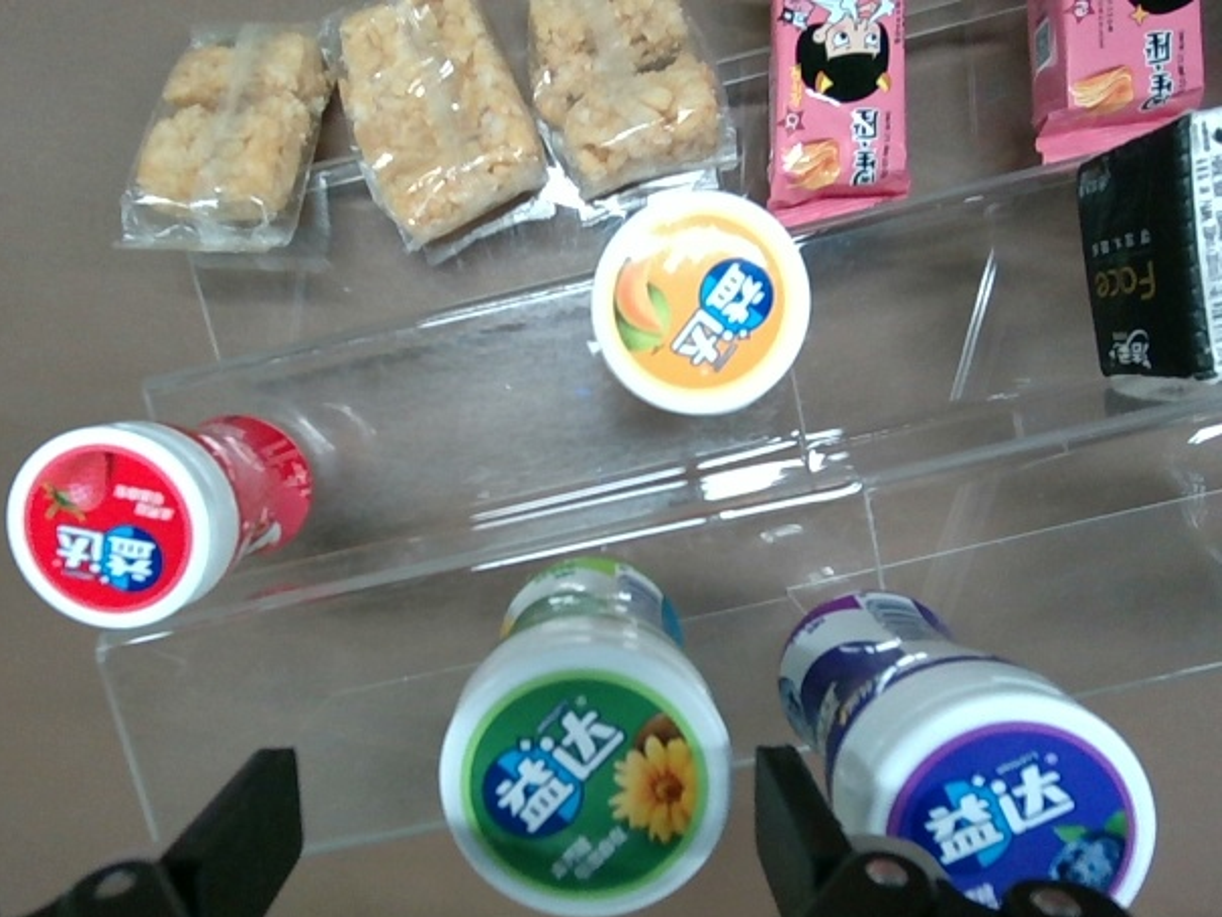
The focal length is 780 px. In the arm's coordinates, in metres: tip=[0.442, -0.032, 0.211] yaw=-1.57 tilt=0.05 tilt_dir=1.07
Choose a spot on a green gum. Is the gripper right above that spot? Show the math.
Green gum: pixel (583, 764)
Spot straight below the gripper: (534, 754)
Offset right in the image ≈ 0.010 m
Offset up in the image ≈ 0.005 m
Image right, in the arm's axes = (cos(yaw), sin(yaw)) = (cos(-1.57), sin(-1.57)) = (0.001, -1.000)
Image up, in the arm's axes = (-sin(yaw), cos(yaw)) = (1.000, 0.001)
Move = offset right × image right + offset up × image up = 0.010 × (0.001, -1.000) + 0.005 × (1.000, 0.001) = (0.005, -0.010) m
Goal = tip + move = (0.442, -0.032) + (0.005, -0.010) = (0.447, -0.042) m
Distance to move = √(0.005² + (-0.010)²) = 0.011 m
Lined up (within 0.02 m)? 0.011 < 0.02, so yes
